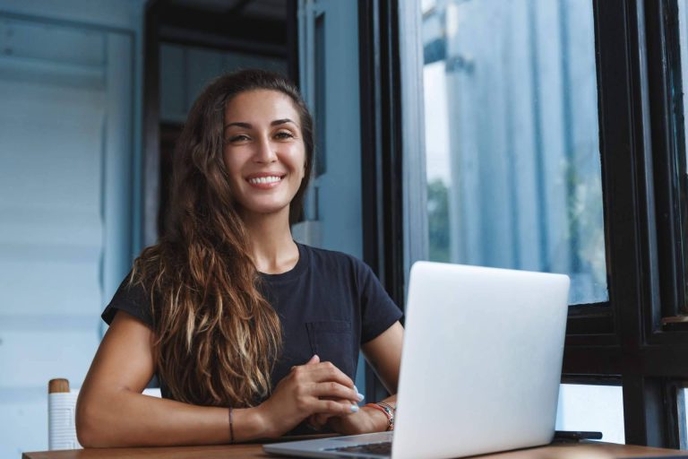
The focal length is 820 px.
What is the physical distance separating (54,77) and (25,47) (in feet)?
0.61

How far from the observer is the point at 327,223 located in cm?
260

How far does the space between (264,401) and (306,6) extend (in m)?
1.63

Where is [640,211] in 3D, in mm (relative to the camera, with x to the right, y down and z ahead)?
(574, -36, 1587)

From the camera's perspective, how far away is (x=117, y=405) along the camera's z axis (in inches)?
56.6

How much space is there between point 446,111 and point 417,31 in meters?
0.28

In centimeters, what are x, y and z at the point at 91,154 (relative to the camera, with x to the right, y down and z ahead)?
(-126, -37, 409)

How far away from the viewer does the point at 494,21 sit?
2.11 metres

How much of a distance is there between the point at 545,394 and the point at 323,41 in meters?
1.70

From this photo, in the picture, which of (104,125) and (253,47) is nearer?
(104,125)

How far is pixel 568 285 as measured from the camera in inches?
52.2

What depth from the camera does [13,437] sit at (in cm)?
375

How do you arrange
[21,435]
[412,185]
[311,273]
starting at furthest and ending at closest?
[21,435] > [412,185] > [311,273]

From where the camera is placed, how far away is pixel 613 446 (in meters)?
1.29

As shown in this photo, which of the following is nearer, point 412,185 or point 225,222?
point 225,222

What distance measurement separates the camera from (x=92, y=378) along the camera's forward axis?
4.87 feet

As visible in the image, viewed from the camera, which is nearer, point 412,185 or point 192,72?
point 412,185

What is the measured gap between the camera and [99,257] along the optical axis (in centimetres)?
404

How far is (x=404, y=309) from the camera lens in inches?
91.1

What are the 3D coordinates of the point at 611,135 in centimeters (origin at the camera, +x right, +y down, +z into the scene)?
(54, -19, 164)

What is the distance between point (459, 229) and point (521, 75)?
44 centimetres

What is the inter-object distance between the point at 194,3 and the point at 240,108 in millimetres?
3027

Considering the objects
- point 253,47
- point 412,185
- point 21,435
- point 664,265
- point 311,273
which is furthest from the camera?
point 253,47
